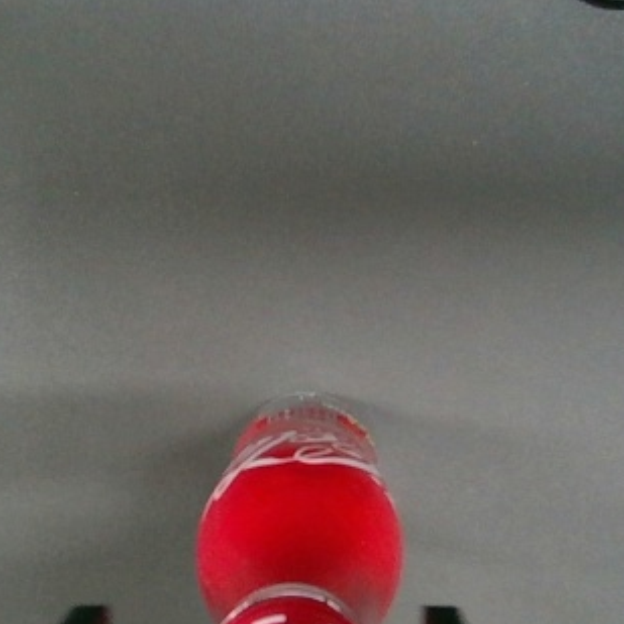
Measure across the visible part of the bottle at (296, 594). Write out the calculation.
Real span ~ 4.5 cm
Opposite edges: (202, 594), (394, 594)
Span in pixels = 394 - 202 = 192 px
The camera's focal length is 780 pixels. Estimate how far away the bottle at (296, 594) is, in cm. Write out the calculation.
Depth = focal length * real span / span in pixels = 780 * 4.5 / 192 = 18.3 cm
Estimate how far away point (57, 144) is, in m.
0.287
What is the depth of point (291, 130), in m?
0.288
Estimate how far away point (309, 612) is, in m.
0.134
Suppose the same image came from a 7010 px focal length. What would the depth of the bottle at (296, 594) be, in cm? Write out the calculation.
Depth = focal length * real span / span in pixels = 7010 * 4.5 / 192 = 164.3 cm
